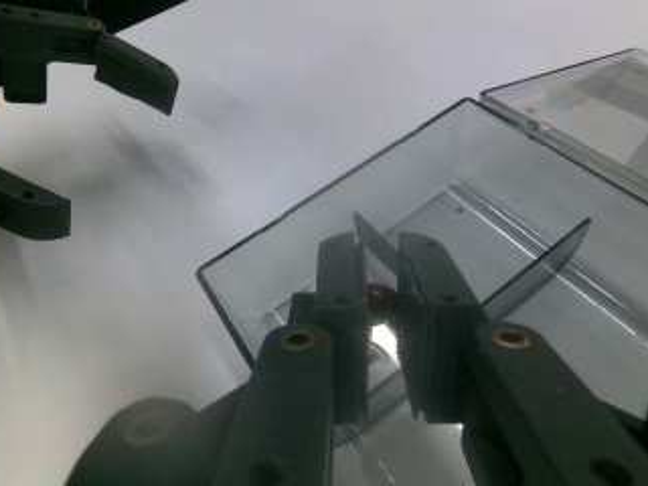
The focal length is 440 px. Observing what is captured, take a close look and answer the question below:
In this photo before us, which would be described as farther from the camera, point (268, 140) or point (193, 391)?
point (268, 140)

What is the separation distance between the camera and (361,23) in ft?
0.989

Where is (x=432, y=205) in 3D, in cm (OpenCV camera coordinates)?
(4.9, -1.7, 19.5)

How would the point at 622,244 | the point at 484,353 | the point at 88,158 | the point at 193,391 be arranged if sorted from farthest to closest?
the point at 88,158, the point at 193,391, the point at 622,244, the point at 484,353

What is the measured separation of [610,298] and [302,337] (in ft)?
0.443

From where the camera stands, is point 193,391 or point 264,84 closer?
point 193,391

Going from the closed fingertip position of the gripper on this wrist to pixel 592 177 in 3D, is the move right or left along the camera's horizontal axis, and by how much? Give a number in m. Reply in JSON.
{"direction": "right", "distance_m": 0.074}

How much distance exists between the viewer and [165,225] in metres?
0.225

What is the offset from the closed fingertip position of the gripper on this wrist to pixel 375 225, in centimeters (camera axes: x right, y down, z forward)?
(1.0, -1.4, 7.4)

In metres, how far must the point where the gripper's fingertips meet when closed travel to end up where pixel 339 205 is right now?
0.055

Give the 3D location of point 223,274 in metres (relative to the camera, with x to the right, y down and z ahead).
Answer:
(-0.034, 0.011, 0.149)

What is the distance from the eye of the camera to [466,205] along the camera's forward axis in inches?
7.55

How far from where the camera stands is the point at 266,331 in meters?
0.176

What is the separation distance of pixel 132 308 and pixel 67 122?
0.178m

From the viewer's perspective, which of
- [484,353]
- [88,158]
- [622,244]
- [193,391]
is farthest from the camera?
[88,158]

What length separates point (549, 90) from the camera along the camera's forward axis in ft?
0.730

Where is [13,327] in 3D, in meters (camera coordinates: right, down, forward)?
(-0.144, 0.039, 0.207)

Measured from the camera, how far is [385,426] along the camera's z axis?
0.146 metres

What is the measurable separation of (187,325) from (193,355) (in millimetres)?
15

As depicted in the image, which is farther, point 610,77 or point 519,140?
point 610,77

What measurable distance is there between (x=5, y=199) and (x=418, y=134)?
0.466 ft

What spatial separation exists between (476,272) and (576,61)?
0.147 meters

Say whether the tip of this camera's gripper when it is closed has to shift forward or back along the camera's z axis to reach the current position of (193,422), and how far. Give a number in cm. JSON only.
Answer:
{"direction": "back", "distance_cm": 5.4}

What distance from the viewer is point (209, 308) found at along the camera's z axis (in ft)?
0.622

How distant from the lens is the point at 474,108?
0.542ft

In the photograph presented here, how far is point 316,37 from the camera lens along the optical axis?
0.993ft

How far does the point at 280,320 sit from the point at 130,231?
103mm
